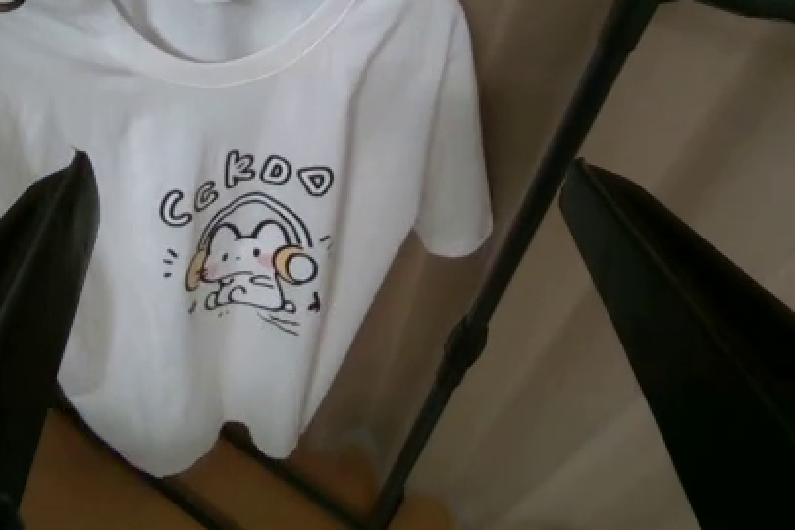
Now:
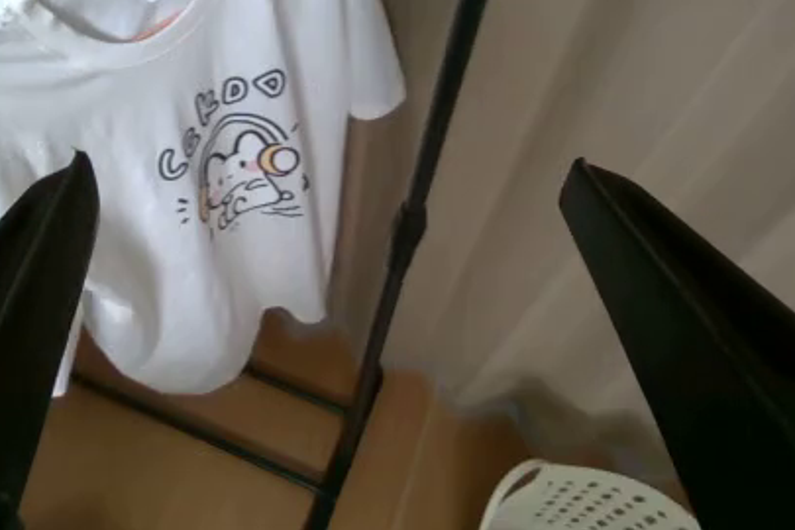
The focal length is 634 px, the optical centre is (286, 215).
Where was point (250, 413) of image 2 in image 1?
[257, 506]
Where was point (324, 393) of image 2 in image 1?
[342, 504]
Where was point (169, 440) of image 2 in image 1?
[169, 519]
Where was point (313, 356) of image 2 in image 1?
[333, 460]
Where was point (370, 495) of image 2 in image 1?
out of view
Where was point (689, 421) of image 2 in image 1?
on the gripper
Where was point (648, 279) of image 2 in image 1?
on the gripper
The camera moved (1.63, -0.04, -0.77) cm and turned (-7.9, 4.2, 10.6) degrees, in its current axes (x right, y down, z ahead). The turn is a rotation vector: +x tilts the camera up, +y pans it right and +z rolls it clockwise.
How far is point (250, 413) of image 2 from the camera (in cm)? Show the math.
Match in image 1: (257, 506)
Lens distortion: small
With the camera's turn undone = (257, 506) rotated by (7.9, -4.2, -10.6) degrees = (257, 411)
Shift in x = 257 − 250 = 7 px, too small to triangulate
Estimated depth ≈ 126.0 cm
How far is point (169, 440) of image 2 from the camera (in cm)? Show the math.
Match in image 1: (169, 519)
Lens distortion: small
With the camera's turn undone = (169, 519) rotated by (7.9, -4.2, -10.6) degrees = (176, 440)
Shift in x = 176 − 169 = 7 px, too small to triangulate
Estimated depth ≈ 122.2 cm
